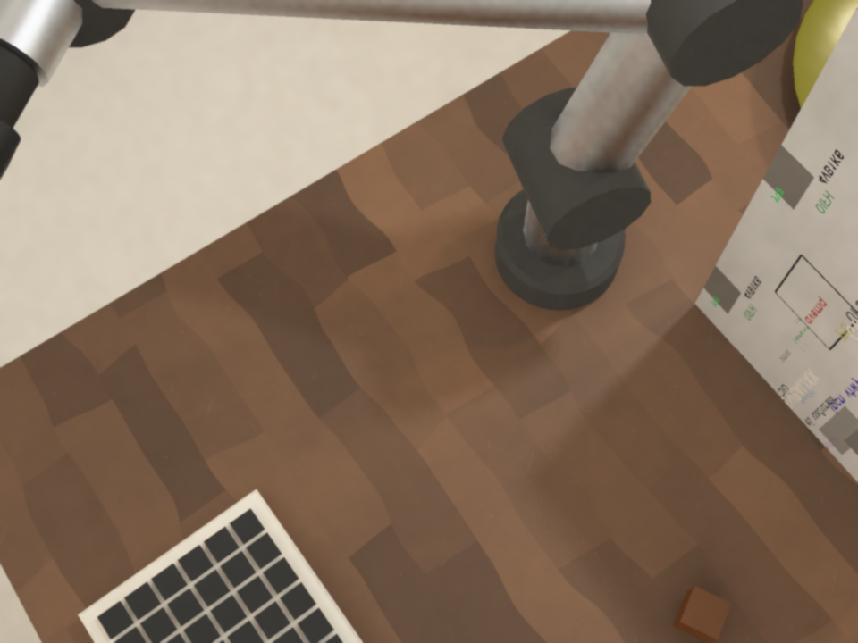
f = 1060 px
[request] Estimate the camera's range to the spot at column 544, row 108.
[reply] The scene depth at the spot at column 544, row 108 is 62.2 cm.
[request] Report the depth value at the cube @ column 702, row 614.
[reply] The distance between the lens and the cube @ column 702, row 614 is 63.0 cm.
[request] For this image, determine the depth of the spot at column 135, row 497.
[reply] The distance between the lens and the spot at column 135, row 497 is 68.6 cm.
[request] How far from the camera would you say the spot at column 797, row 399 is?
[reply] The depth of the spot at column 797, row 399 is 68.8 cm.
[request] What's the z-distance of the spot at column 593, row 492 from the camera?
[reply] From where the picture was taken, the spot at column 593, row 492 is about 68.4 cm away.
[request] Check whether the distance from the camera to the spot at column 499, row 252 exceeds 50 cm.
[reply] yes
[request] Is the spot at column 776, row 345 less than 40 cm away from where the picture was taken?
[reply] no
